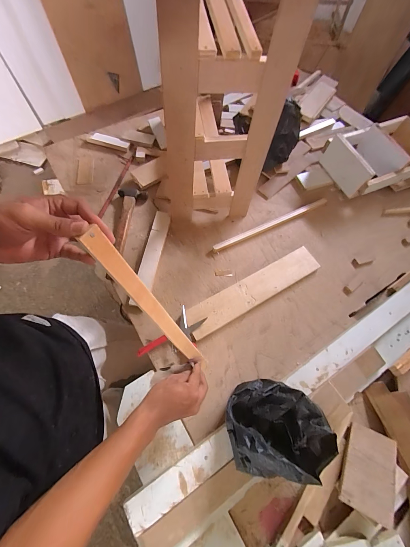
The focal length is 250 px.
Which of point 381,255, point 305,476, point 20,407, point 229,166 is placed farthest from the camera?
point 229,166

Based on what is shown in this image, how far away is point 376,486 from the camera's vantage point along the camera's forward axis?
467 mm

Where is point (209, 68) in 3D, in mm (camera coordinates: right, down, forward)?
(8, -350, 419)

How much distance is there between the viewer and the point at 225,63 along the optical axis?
0.42m

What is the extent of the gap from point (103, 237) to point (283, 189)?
28.57 inches

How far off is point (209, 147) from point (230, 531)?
0.78 m

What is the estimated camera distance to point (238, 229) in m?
0.78

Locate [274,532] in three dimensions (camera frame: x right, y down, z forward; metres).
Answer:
(0.131, 0.490, 0.464)

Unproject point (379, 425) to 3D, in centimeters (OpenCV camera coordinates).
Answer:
(38.5, 33.6, 54.3)

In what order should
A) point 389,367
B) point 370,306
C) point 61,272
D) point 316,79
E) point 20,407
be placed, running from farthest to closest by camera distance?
point 61,272 > point 316,79 > point 370,306 > point 389,367 > point 20,407

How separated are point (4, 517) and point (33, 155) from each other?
221.4cm

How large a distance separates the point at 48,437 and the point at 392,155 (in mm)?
1138

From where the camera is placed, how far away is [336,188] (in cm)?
85.6

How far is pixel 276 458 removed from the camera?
423mm

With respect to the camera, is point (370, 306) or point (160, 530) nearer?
point (160, 530)

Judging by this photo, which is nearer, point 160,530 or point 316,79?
point 160,530

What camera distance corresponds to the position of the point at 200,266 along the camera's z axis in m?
0.70

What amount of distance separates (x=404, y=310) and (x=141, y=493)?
2.421 feet

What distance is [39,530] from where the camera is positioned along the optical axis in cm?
29.8

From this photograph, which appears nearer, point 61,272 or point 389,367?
point 389,367

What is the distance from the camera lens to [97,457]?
0.37 meters

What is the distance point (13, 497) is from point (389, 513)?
606 mm

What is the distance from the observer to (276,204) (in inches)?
32.63
